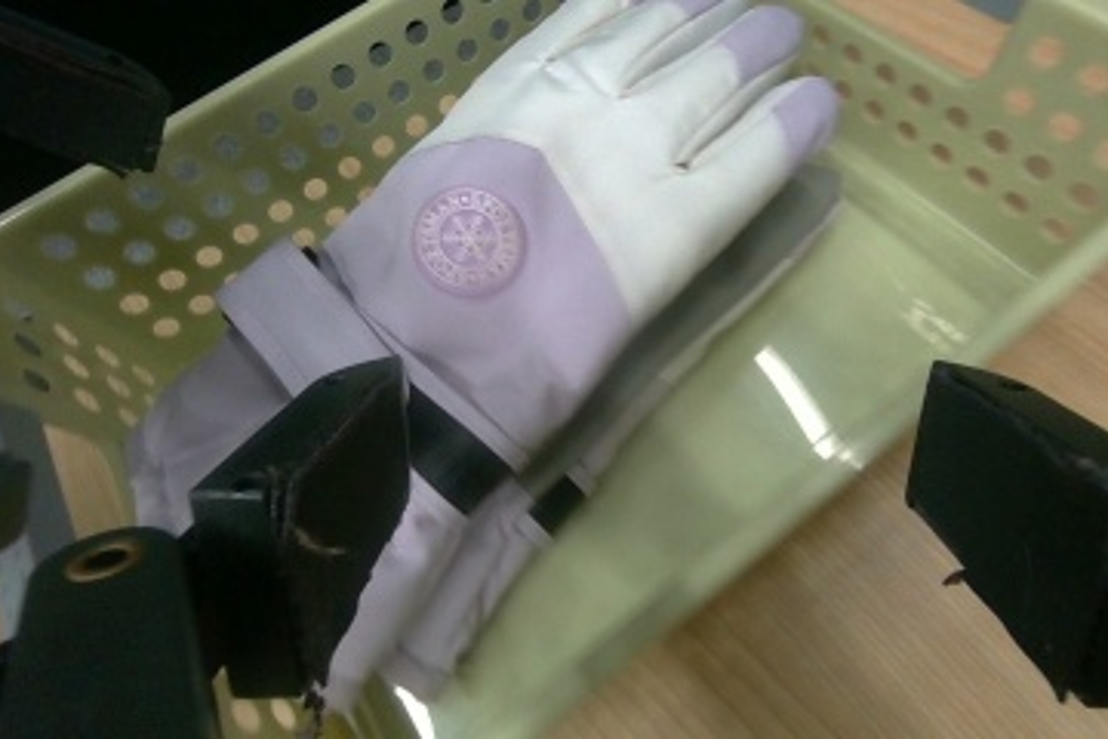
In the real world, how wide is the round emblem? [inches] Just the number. 1.1
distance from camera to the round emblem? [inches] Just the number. 7.1
